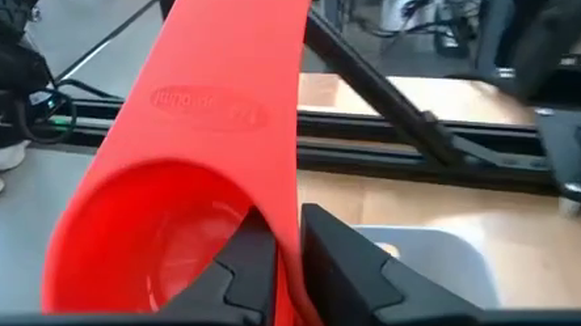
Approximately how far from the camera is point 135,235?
11.0cm

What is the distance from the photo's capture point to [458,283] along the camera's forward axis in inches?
9.03

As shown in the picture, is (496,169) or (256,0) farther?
(496,169)

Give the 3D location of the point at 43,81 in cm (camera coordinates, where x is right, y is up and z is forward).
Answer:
(-27.3, 9.0, 44.0)

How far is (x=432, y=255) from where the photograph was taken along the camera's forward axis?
0.781ft

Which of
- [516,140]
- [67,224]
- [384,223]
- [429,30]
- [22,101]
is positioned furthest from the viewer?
[429,30]

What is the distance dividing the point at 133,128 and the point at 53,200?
1606mm

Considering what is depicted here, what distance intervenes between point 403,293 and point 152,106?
0.254ft

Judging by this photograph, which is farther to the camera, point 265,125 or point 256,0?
point 256,0

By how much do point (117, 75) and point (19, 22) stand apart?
195.0 cm

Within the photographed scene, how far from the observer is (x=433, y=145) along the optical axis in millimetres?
364

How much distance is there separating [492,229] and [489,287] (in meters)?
0.14

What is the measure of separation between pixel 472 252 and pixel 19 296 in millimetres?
1353

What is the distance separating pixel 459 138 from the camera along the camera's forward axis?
0.38 m

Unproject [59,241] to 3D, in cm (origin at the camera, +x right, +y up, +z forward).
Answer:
(-5.3, -1.8, 9.3)

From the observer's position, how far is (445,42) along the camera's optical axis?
1989 mm

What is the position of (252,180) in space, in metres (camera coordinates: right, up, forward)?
(-0.009, -0.004, 0.098)

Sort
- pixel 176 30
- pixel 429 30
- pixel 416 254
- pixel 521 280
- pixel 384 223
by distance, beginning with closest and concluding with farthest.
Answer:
pixel 176 30, pixel 416 254, pixel 521 280, pixel 384 223, pixel 429 30

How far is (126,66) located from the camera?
2274mm

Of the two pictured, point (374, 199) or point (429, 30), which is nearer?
point (374, 199)

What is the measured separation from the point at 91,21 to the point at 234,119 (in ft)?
10.24

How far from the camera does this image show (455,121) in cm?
40.6

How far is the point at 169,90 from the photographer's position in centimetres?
11.3
